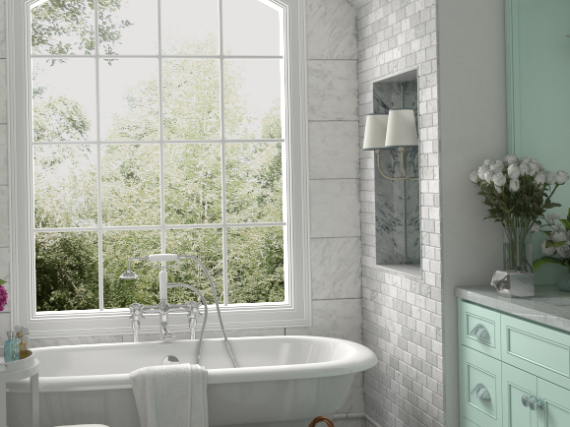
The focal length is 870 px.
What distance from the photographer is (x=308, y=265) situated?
5477mm

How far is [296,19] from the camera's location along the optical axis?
5.40 metres

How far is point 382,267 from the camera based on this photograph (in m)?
5.18

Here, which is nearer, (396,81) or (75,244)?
(396,81)

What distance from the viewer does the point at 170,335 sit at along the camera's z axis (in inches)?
192

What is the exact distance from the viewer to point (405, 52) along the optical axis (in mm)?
4737

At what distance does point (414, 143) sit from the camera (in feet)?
15.3

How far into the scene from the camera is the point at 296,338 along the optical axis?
5155 mm

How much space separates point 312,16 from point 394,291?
1.78 metres

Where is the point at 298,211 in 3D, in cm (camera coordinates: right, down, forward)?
(8, -2, 545)

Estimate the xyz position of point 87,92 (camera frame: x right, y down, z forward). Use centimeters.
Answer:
(-233, -142, 1007)

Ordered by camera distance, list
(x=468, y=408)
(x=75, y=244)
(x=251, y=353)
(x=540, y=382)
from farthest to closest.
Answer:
(x=75, y=244) → (x=251, y=353) → (x=468, y=408) → (x=540, y=382)

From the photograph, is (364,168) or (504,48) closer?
(504,48)

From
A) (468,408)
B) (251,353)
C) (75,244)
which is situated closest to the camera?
(468,408)

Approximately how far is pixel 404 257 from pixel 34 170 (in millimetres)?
5931

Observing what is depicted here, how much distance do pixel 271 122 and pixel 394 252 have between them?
217 inches

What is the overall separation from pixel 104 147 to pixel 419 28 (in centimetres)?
628

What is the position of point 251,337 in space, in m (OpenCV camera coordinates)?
(-0.20, 0.73, 5.14)

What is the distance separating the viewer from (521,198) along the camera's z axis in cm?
409

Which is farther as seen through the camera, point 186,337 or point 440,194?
point 186,337

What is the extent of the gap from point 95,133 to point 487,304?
694 centimetres

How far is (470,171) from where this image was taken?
173 inches

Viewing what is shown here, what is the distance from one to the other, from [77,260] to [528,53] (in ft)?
22.7
